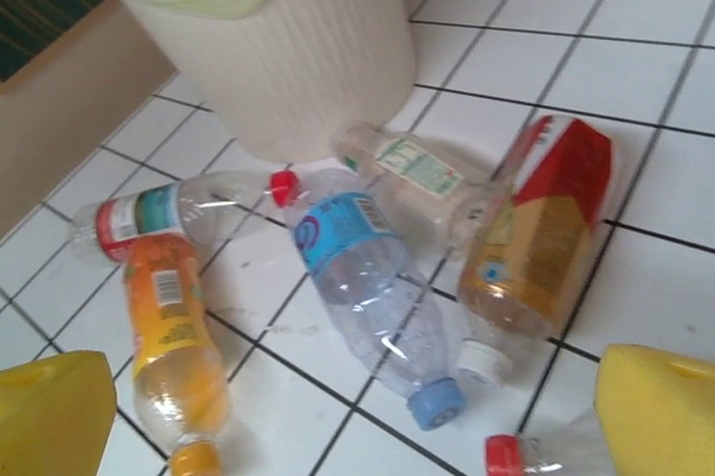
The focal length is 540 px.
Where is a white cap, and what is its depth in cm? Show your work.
Location: (486, 364)
Edge pixels: (476, 379), (490, 348)
Apparent span = sqrt((490 - 476)**2 + (379 - 348)**2) = 34 px
Actual span ~ 1.9 cm
Depth = focal length * actual span / apparent span = 540 * 1.9 / 34 = 30.2 cm
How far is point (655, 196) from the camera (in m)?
0.385
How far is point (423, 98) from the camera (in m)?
0.544
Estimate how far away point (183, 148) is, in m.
0.635
